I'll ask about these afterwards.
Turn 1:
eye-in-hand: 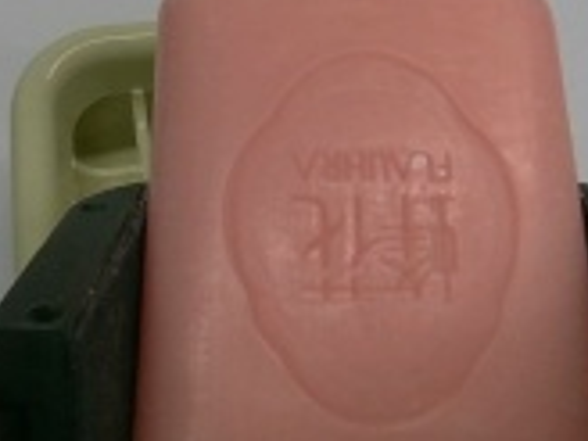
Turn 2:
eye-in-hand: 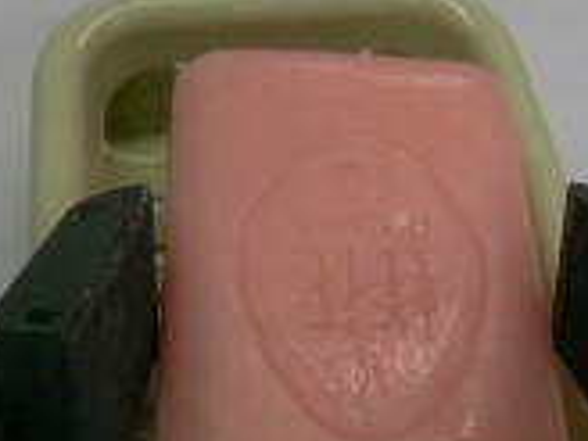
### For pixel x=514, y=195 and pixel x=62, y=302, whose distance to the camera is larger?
pixel x=514, y=195

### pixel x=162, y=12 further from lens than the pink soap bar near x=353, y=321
yep

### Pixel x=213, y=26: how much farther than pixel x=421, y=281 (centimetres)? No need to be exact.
roughly 5 centimeters

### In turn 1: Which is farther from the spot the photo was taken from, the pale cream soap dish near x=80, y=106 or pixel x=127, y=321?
the pale cream soap dish near x=80, y=106

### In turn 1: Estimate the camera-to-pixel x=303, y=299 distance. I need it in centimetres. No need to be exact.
roughly 8 centimeters

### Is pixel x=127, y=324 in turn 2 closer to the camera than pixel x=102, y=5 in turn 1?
yep

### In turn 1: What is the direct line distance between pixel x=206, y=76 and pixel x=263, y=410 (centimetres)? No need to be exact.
roughly 4 centimeters

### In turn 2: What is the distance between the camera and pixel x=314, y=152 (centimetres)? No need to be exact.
roughly 9 centimeters

